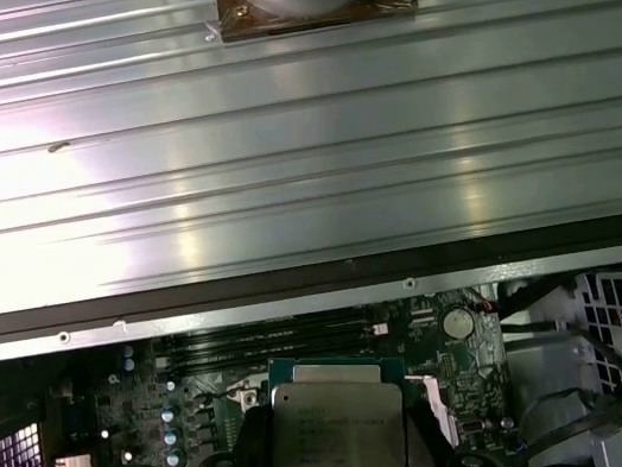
[request] how far away is pixel (x=565, y=101) from the camera in this shot
(Unit: meters) A rough figure will do.
[reply] 0.37 metres
[request] What is the distance between the camera and pixel (x=406, y=121)? (Unit: meters) A rough figure will do.
[reply] 0.37 metres
[request] So how far is pixel (x=109, y=90) from pixel (x=432, y=156)? (Unit: meters) A rough figure will do.
[reply] 0.27 metres
[request] what's the real distance pixel (x=268, y=353) to pixel (x=495, y=96)
(Unit: meters) A rough figure will do.
[reply] 0.26 metres
